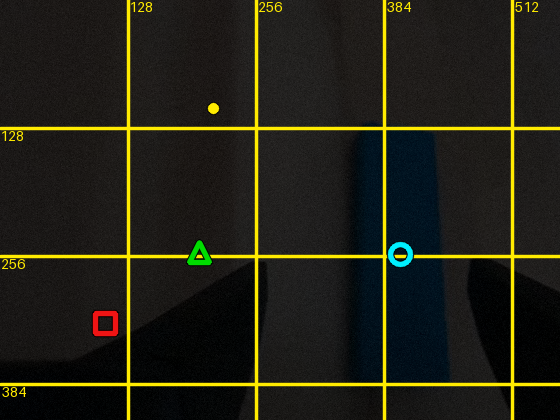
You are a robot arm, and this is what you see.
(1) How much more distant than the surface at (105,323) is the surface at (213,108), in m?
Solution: Around 0.028 metres.
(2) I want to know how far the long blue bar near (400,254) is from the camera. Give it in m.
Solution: Around 0.141 metres.
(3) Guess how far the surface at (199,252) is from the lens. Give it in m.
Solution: Around 0.145 metres.
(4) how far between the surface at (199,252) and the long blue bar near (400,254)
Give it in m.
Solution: Around 0.068 metres.
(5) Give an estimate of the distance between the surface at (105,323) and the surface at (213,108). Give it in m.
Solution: Around 0.083 metres.
